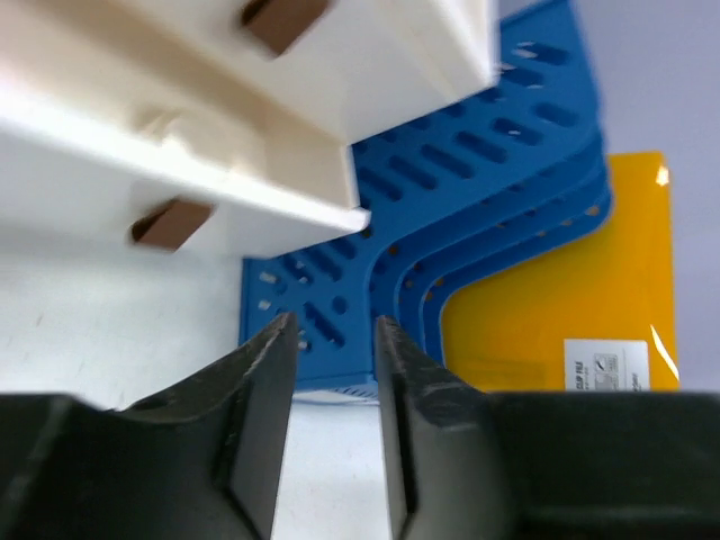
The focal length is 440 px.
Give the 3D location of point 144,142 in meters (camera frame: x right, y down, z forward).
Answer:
(-0.079, -0.050, 0.167)

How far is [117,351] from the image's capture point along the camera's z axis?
28.8 cm

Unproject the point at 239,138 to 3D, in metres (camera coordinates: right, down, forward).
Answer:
(-0.078, -0.094, 0.304)

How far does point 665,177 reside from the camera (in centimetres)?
42.2

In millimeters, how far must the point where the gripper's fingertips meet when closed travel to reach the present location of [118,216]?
126

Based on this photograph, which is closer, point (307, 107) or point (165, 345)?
point (307, 107)

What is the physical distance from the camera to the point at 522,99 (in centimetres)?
30.9

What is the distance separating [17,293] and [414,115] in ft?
0.823

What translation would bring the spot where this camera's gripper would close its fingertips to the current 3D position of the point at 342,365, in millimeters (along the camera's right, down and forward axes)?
(-1, 49, 172)

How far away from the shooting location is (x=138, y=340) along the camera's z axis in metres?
0.303

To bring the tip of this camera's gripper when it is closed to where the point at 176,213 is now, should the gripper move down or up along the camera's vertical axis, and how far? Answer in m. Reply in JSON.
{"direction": "up", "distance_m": 0.044}

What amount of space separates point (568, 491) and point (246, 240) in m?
0.260

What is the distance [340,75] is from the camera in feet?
0.718

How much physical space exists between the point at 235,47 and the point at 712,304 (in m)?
0.825

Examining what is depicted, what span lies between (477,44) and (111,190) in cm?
18.7

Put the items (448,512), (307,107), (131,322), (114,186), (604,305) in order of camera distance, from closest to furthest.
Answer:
1. (448,512)
2. (114,186)
3. (307,107)
4. (131,322)
5. (604,305)

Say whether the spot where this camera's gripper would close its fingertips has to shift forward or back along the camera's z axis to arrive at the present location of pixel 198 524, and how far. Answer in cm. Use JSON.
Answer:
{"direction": "back", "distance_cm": 7.9}

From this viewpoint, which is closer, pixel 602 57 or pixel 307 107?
pixel 307 107

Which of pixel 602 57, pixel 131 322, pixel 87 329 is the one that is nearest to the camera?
pixel 87 329

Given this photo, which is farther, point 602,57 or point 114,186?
point 602,57

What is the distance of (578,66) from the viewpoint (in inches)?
11.66

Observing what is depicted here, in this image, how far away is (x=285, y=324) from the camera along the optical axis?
13.5cm

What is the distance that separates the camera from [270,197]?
21.5cm

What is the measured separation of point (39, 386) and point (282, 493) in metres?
0.228

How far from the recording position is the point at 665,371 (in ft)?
1.295

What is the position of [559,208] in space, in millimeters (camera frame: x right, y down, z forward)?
(176, -56, 372)

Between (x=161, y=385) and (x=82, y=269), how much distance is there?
0.095 m
